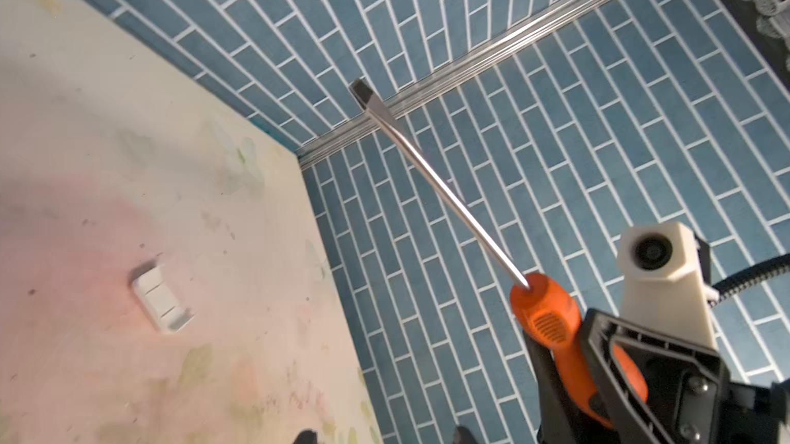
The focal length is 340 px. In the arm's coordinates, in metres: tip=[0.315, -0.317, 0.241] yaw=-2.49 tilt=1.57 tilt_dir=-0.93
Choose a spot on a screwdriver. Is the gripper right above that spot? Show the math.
Screwdriver: pixel (550, 323)
Going straight down, the gripper lands: below the picture
Error right in the picture ≈ 0.034 m
Error up in the picture ≈ 0.050 m
Picture right, in the arm's axes = (cos(yaw), sin(yaw)) = (cos(-2.49), sin(-2.49)) = (-0.795, -0.606)
Picture up, in the arm's axes = (-sin(yaw), cos(yaw)) = (0.606, -0.795)
Move = error right × picture right + error up × picture up = 0.034 × (-0.795, -0.606) + 0.050 × (0.606, -0.795) = (0.003, -0.060) m
Target = tip + move = (0.315, -0.317) + (0.003, -0.060) = (0.318, -0.377) m
Distance to move = √(0.003² + (-0.060)²) = 0.060 m
Lined up (within 0.02 m)? 0.060 ≥ 0.02, so no
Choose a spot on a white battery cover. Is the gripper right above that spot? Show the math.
White battery cover: pixel (163, 298)
Going straight down, the gripper lands: below the picture
Error right in the picture ≈ 0.000 m
Error up in the picture ≈ 0.203 m
Picture right, in the arm's axes = (cos(yaw), sin(yaw)) = (cos(-2.49), sin(-2.49)) = (-0.795, -0.606)
Picture up, in the arm's axes = (-sin(yaw), cos(yaw)) = (0.606, -0.795)
Move = error right × picture right + error up × picture up = 0.000 × (-0.795, -0.606) + 0.203 × (0.606, -0.795) = (0.123, -0.161) m
Target = tip + move = (0.315, -0.317) + (0.123, -0.161) = (0.438, -0.478) m
Distance to move = √(0.123² + (-0.161)²) = 0.203 m
Lined up (within 0.02 m)? 0.203 ≥ 0.02, so no
